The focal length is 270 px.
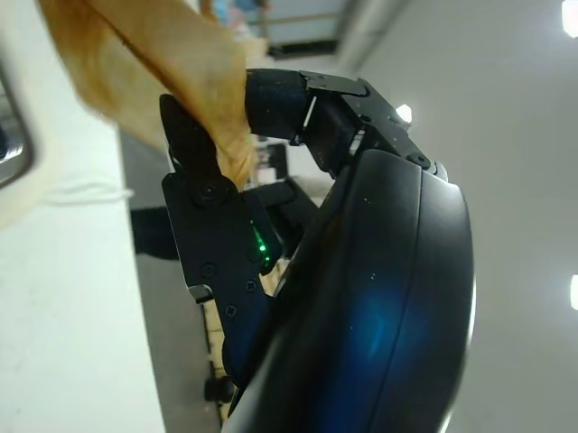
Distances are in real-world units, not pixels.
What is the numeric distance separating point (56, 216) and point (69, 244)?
0.133ft

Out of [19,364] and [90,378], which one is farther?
[90,378]

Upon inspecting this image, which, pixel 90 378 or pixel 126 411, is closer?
pixel 90 378

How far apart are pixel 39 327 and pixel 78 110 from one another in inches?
11.51

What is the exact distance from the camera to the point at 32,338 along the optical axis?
0.293 meters

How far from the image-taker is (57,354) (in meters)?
0.325

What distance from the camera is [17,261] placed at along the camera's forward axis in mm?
284

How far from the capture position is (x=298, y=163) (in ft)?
12.866

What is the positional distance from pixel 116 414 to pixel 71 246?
11.26 inches

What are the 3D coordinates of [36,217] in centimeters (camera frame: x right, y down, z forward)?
(-28.3, 0.7, 31.3)

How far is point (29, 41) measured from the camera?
31.0 centimetres

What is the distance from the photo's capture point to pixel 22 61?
0.994 feet

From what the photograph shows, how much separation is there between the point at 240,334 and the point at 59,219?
0.389 m

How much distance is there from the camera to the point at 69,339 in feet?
1.139

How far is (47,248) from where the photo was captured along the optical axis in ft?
1.065

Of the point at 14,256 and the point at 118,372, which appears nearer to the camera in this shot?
the point at 14,256

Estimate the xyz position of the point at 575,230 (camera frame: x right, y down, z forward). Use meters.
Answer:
(2.191, 0.137, 1.931)
